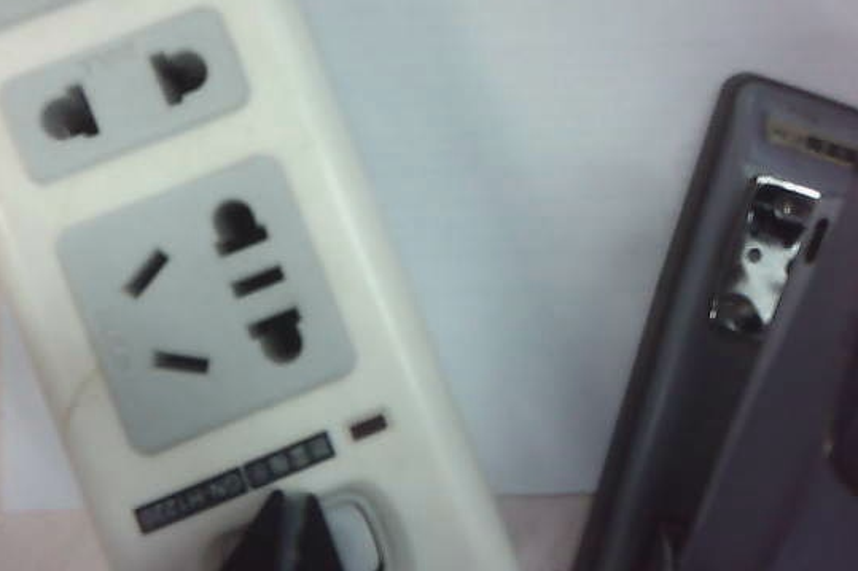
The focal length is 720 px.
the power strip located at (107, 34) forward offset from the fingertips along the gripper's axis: 3.9cm
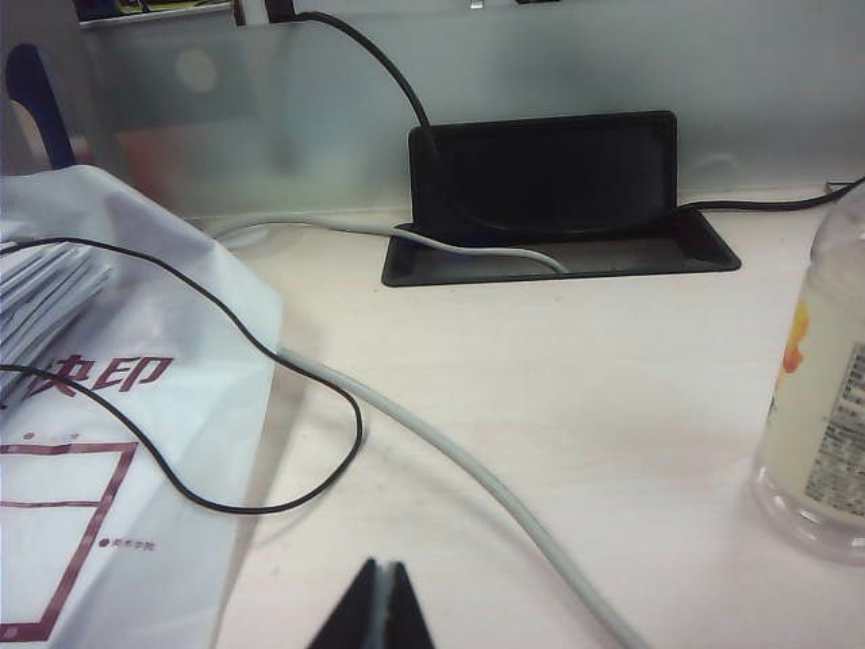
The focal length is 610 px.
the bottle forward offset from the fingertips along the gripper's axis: 11.4cm
